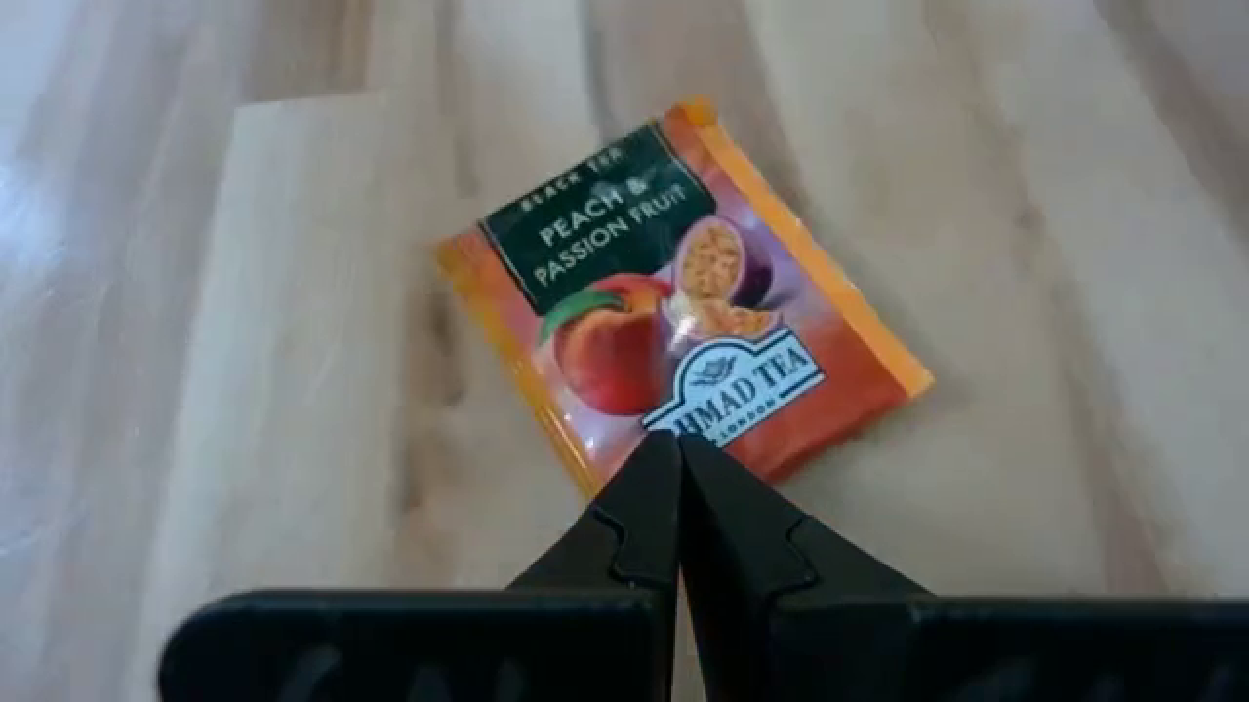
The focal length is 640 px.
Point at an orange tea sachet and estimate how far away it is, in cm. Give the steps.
Position in the image: (678, 320)
Endpoints: (533, 411), (810, 236)
Size in the image = √((810 - 533)² + (411 - 236)²) = 328 px
True size ≈ 6.5 cm
Distance = focal length · true size / size in the image = 640 · 6.5 / 328 = 12.7 cm
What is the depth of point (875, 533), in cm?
11.0
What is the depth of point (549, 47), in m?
0.159
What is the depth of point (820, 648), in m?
0.050
